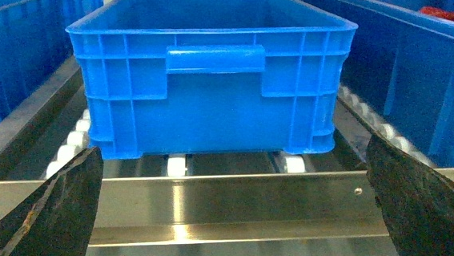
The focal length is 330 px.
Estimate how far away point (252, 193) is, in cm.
34.5
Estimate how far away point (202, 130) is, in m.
0.385
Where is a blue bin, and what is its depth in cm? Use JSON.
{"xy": [182, 77], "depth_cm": 35.1}
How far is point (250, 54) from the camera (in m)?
0.327
